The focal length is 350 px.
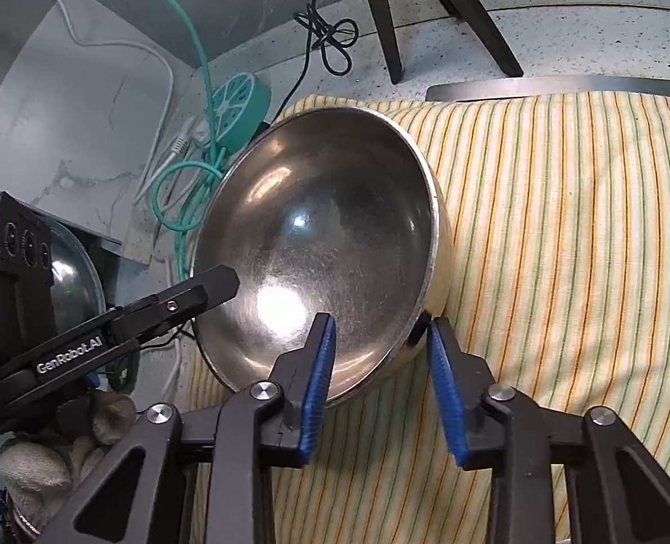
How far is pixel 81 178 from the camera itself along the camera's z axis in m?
0.356

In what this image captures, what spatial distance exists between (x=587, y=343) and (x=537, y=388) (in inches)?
1.17

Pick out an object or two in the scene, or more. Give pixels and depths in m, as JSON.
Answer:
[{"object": "steel bowl", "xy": [318, 247], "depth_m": 0.181}, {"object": "striped cloth", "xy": [628, 247], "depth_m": 0.117}]

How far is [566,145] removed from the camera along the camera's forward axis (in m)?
0.144

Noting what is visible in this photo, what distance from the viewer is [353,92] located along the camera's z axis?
0.951ft

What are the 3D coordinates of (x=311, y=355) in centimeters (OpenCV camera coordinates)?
(-0.7, 2.4, 9.8)

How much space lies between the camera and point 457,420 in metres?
0.072

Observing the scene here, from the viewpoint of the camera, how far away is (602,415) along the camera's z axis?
0.194 ft

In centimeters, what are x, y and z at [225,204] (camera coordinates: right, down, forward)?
(-6.3, -3.7, 18.9)

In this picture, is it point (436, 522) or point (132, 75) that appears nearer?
point (436, 522)

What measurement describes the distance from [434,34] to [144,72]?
1.306 ft

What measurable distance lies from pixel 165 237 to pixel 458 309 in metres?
0.404

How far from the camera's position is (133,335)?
123 millimetres

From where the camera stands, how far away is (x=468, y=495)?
0.135 meters

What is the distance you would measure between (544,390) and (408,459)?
7.6 cm

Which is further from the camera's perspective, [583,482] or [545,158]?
[545,158]

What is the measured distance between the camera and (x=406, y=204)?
150 mm

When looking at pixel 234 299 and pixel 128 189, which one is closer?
pixel 234 299
